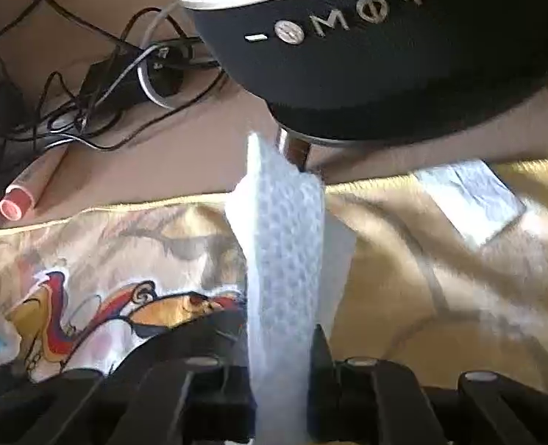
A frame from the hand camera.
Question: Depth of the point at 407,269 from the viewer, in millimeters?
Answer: Approximately 258 millimeters

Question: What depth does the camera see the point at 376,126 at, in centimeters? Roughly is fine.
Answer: Approximately 25 centimeters

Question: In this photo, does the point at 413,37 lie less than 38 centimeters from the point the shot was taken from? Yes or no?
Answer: Yes

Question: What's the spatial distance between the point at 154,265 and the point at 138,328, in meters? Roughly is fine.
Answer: Approximately 0.05 meters

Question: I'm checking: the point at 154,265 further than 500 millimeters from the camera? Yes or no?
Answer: No

